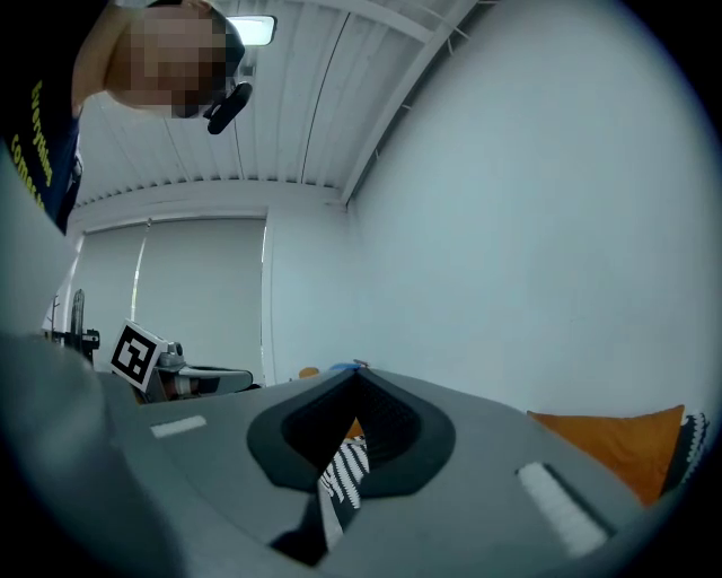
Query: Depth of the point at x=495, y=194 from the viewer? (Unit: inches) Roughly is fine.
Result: 24
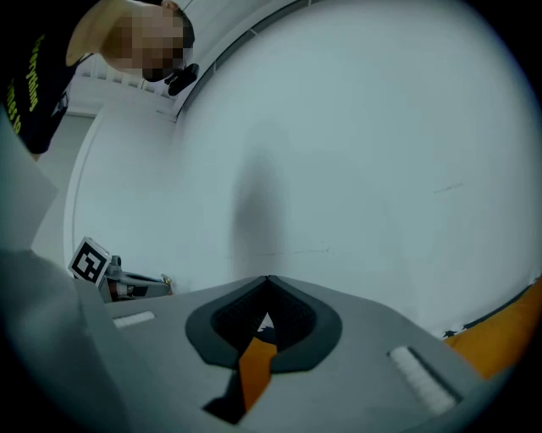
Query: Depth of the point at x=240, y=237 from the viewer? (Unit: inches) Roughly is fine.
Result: 21
